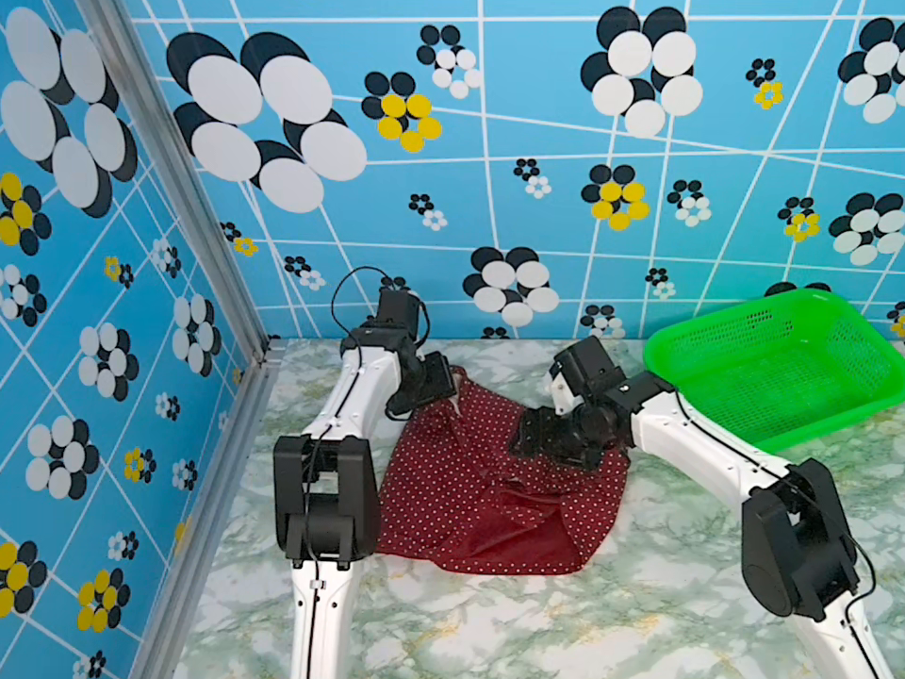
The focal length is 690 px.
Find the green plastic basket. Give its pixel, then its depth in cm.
(780, 369), 118.6 cm
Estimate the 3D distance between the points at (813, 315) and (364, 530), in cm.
83.9
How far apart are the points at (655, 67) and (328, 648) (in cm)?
79.8
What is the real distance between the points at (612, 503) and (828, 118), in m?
0.607
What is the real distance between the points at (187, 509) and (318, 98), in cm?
63.2
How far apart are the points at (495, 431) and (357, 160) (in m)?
0.447
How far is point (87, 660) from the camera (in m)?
0.831
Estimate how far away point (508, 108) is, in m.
0.949
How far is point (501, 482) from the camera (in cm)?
101.2
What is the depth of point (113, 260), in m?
0.871
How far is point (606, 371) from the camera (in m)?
0.844
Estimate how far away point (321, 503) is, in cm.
70.5
